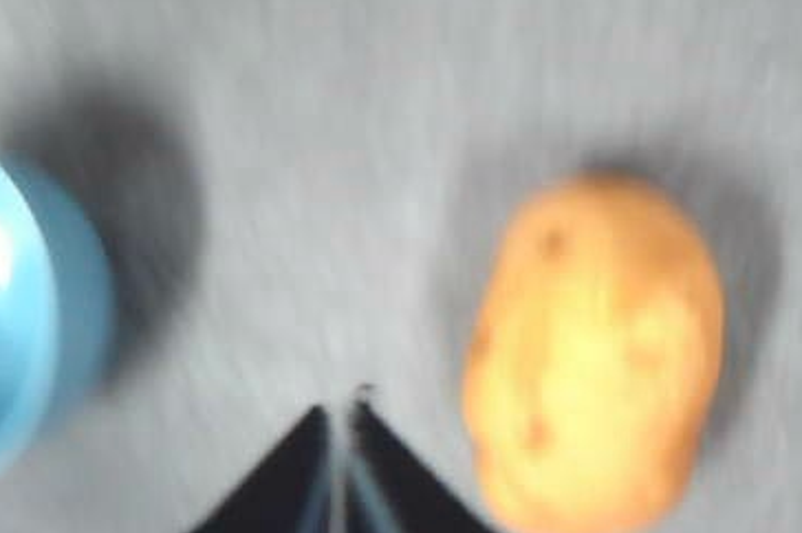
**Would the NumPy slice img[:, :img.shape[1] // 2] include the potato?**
no

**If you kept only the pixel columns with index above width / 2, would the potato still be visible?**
yes

